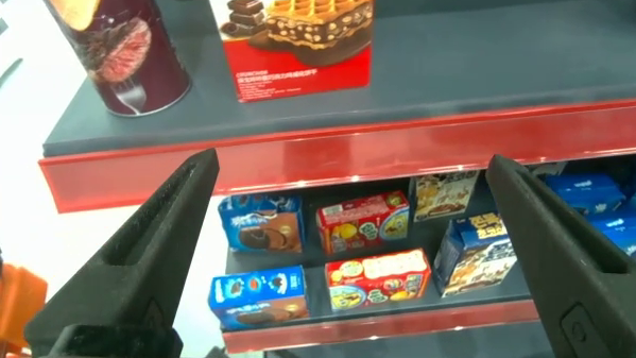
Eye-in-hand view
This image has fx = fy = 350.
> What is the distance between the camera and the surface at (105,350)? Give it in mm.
66 millimetres.
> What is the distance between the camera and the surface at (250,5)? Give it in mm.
194 millimetres.
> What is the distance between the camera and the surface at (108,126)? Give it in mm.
235 millimetres.
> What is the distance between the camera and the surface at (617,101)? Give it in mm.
215 millimetres.
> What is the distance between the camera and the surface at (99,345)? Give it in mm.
65 millimetres.
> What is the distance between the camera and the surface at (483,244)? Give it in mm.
431 millimetres.
